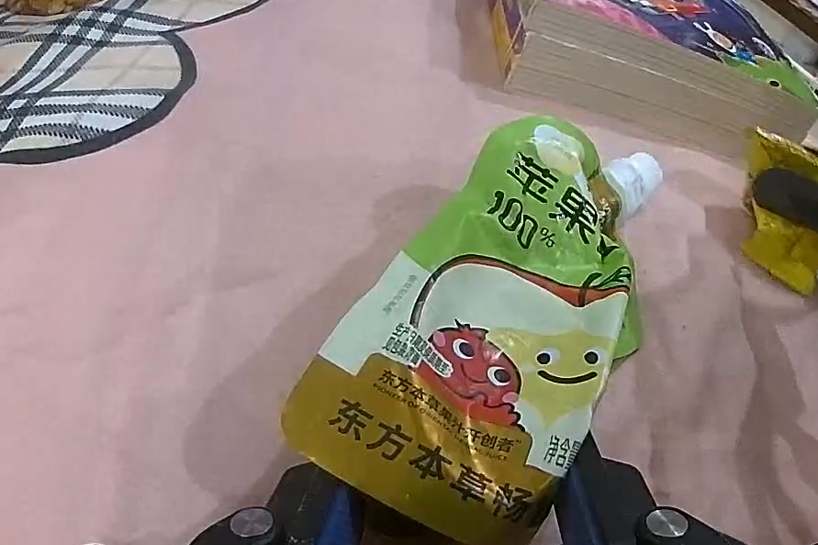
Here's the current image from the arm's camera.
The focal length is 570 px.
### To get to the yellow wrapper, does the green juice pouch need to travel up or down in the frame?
up

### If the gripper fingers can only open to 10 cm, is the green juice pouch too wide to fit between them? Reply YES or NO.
NO

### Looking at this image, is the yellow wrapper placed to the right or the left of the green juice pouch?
right

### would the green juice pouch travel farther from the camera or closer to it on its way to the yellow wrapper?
farther

